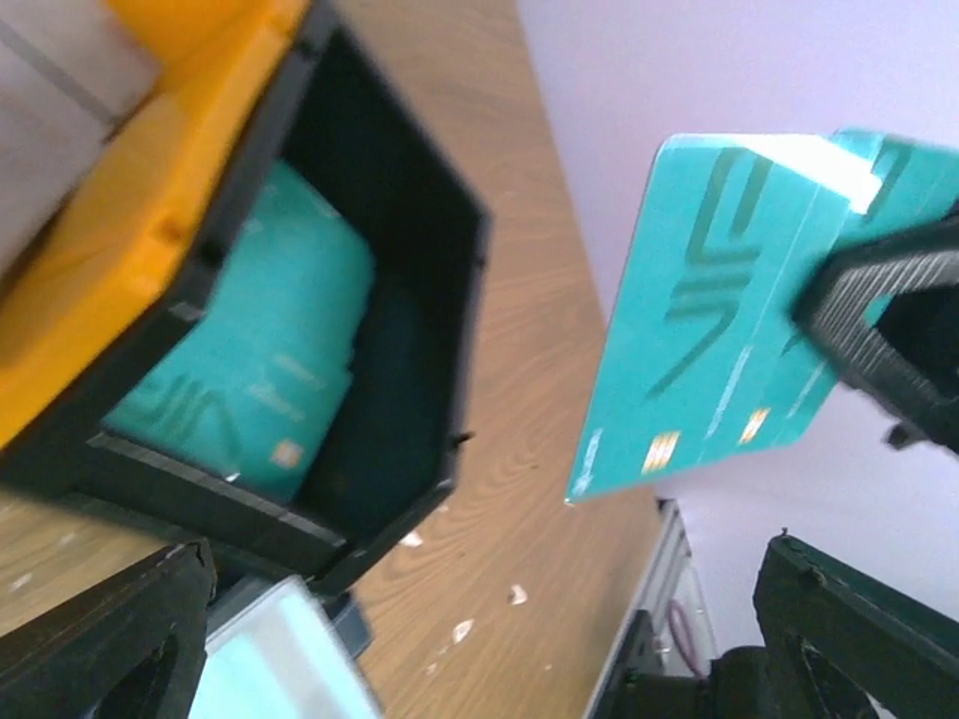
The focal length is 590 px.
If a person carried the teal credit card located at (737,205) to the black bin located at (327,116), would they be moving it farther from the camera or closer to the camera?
farther
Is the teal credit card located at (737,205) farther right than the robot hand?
yep
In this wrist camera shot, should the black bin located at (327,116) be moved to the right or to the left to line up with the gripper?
right
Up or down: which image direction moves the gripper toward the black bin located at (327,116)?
up
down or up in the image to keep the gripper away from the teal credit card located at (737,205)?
down
